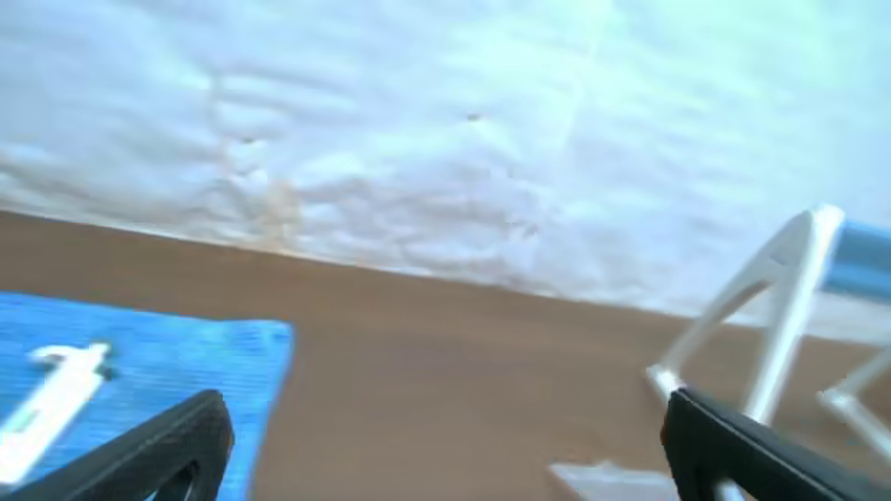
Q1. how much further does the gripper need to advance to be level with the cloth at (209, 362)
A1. 0.261m

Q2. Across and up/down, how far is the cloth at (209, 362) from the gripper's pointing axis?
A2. 0.241m left and 0.221m down

